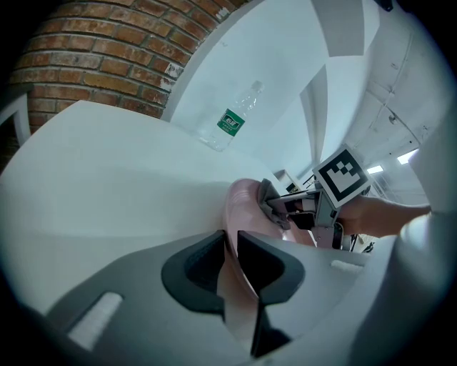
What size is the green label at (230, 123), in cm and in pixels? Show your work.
Physical size ≈ 5.2 cm
Opposite edges: (225, 131), (236, 114)
Size in the image = √((236 - 225)² + (131 - 114)²) = 20 px
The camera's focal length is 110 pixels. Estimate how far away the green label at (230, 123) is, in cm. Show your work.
Distance from the camera = focal length · physical size / size in the image = 110 · 5.2 / 20 = 28.6 cm
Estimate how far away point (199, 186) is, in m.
0.17
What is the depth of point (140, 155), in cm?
13.3
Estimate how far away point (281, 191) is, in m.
0.47
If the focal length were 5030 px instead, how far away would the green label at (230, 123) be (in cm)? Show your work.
Distance from the camera = focal length · physical size / size in the image = 5030 · 5.2 / 20 = 1307.8 cm
